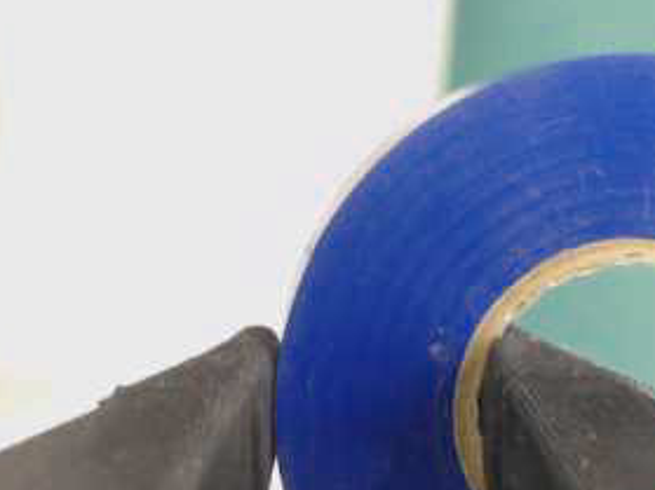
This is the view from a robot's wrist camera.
Prompt: distance camera point 99,97
Answer in cm. Reply in plain English.
Response: In camera coordinates, point 99,97 has a depth of 23.0 cm.

Prompt: Give me the range from the camera to point 212,399. Answer in cm. Reply in plain English.
Response: The range from the camera to point 212,399 is 13.1 cm.

Prompt: what's the real distance point 515,373 to point 271,198
Answer in cm. Reply in plain English.
Response: Point 515,373 and point 271,198 are 12.6 cm apart.

Prompt: depth of point 149,62
Answer in cm. Reply in plain English.
Response: Point 149,62 appears at a camera distance of 24.9 cm.

Prompt: Could you estimate how far point 8,308 is from the camera? Answer in cm. Reply in plain English.
Response: The distance from the camera to point 8,308 is 22.6 cm.

